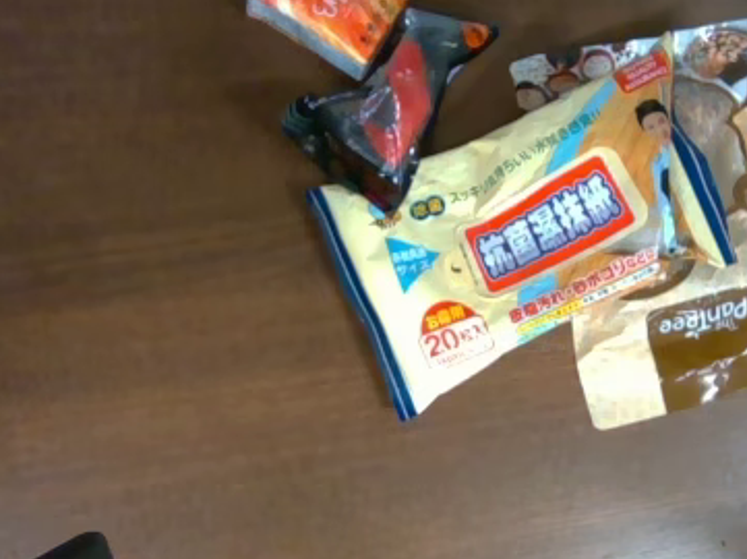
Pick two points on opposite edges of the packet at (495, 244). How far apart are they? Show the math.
True size ~ 18.4 cm
Edges: (357, 305), (678, 166)
Apparent size = sqrt((678 - 357)**2 + (305 - 166)**2) = 350 px
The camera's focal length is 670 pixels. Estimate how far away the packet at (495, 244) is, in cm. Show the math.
Depth = focal length * true size / apparent size = 670 * 18.4 / 350 = 35.2 cm
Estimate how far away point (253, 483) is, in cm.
36.3
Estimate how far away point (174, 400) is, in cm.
35.8
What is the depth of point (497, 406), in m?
0.395
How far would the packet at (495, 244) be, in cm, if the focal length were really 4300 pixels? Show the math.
Depth = focal length * true size / apparent size = 4300 * 18.4 / 350 = 226.1 cm
